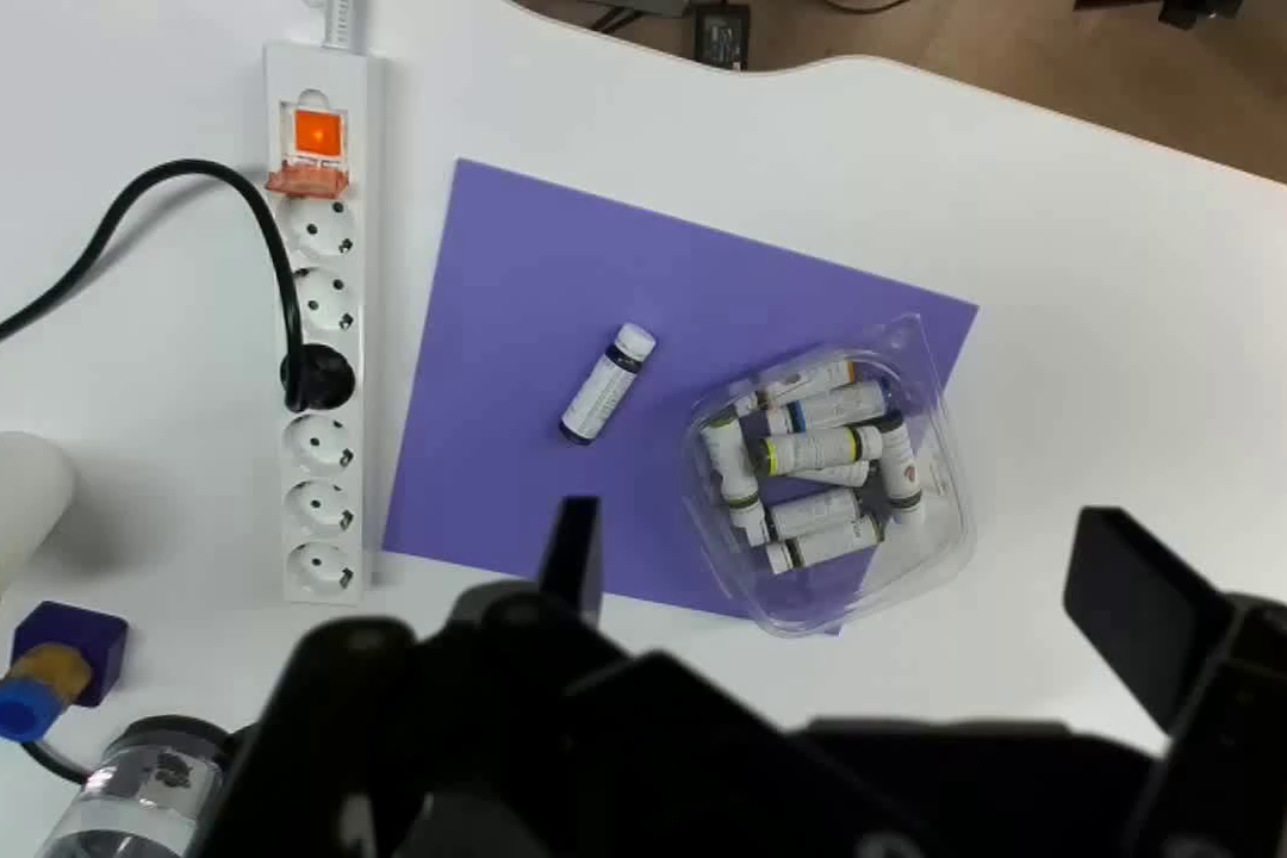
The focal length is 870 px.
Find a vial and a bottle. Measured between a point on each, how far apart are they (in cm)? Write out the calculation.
Vial: pixel (627, 353), depth: about 51.7 cm
Bottle: pixel (844, 406), depth: about 54.4 cm
Offset across the image: about 13.7 cm
Depth offset = 54.4 - 51.7 = 2.7 cm
Distance = sqrt(offset across the image^2 + depth offset^2) = sqrt(13.7^2 + 2.7^2) = 14.0 cm
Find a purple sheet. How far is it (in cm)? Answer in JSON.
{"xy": [569, 263], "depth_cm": 51.4}
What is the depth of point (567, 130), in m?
0.482
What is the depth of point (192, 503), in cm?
55.2
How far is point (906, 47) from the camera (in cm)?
120.5
